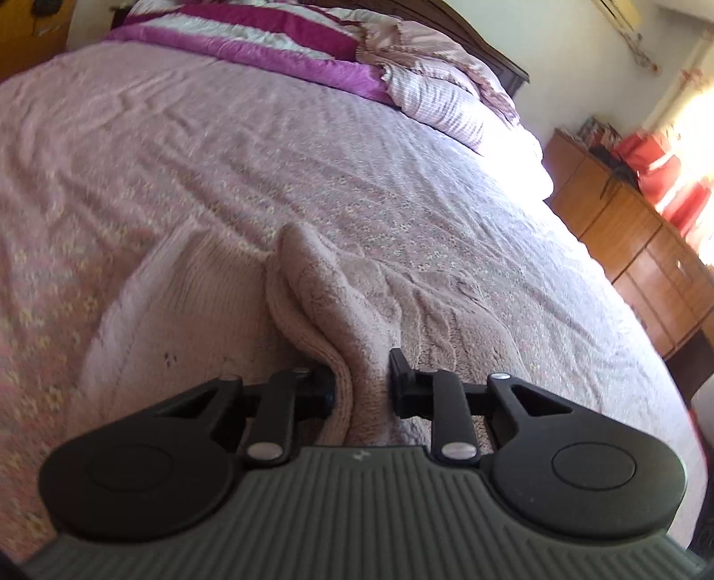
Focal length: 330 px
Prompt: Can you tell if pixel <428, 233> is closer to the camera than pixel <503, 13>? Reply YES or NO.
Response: YES

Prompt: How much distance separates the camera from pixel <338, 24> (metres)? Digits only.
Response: 1.233

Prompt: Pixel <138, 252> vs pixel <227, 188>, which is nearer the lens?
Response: pixel <138, 252>

